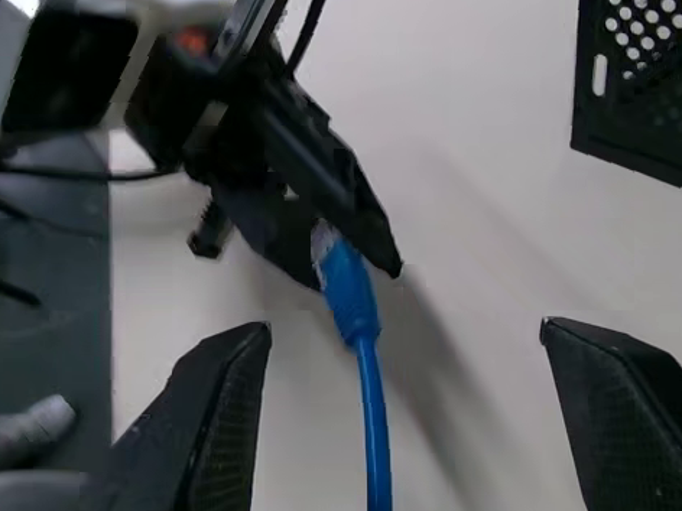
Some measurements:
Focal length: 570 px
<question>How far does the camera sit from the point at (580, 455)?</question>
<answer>8.7 cm.</answer>
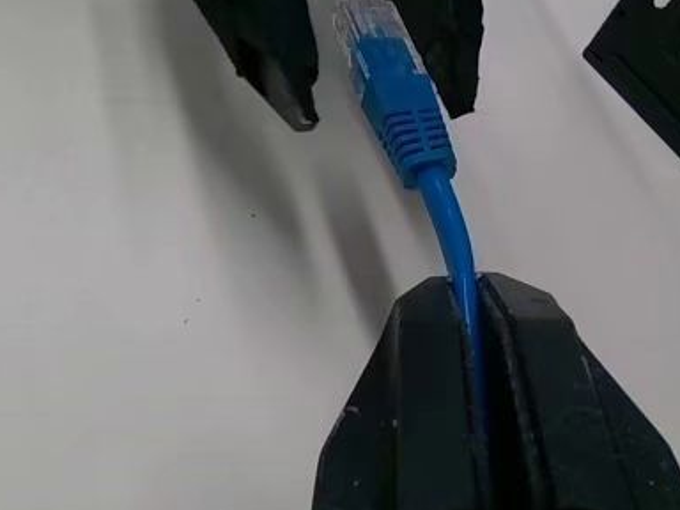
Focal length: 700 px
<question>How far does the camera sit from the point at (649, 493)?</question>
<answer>6.0 cm.</answer>
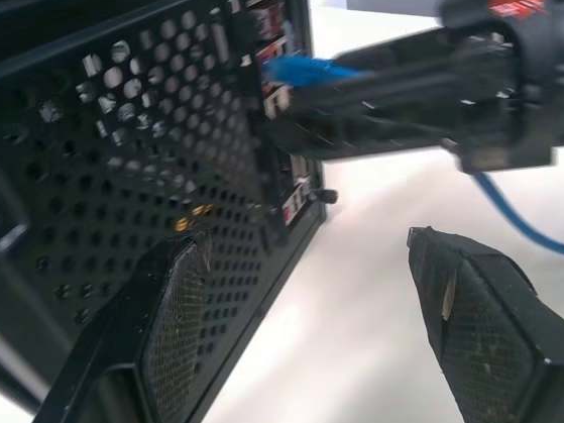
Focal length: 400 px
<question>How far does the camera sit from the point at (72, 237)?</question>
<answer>10.8 cm.</answer>
